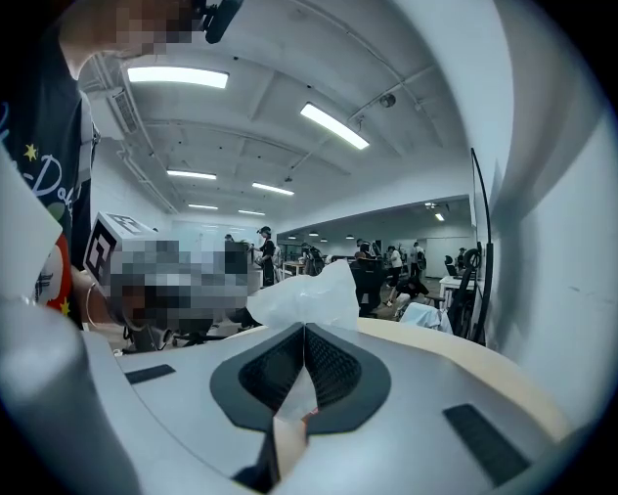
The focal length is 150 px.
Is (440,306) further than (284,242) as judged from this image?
No

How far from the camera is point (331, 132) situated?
243.3 cm

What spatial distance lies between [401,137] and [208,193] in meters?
6.463

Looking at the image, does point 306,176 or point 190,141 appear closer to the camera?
point 190,141

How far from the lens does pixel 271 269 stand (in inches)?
106.31

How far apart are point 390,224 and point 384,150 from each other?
3.107m

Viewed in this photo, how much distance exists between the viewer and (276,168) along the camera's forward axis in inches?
154.57

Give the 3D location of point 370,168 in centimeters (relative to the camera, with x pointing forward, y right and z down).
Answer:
(330.9, 153.9, -198.3)

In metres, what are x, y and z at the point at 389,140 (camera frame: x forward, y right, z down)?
(2.309, 1.580, -2.097)

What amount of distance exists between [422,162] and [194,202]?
24.389ft

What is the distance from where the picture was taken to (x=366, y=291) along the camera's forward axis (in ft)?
6.239

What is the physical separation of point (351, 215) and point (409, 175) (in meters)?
1.699

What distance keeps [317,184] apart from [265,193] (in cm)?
222.2

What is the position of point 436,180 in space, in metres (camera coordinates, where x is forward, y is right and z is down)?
(2.107, 2.375, -1.249)

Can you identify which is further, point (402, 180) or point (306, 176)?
point (306, 176)

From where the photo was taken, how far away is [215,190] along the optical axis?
5.056 m

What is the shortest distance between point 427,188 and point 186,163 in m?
5.953

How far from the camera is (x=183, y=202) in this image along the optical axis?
4815 mm

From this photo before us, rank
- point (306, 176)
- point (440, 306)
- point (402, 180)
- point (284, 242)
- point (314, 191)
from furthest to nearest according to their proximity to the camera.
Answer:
point (284, 242), point (314, 191), point (306, 176), point (402, 180), point (440, 306)

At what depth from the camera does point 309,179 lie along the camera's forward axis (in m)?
4.482

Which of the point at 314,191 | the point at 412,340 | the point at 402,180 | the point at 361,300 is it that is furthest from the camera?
the point at 314,191

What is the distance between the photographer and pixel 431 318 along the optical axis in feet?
2.981

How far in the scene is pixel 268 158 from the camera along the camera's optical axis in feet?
11.279
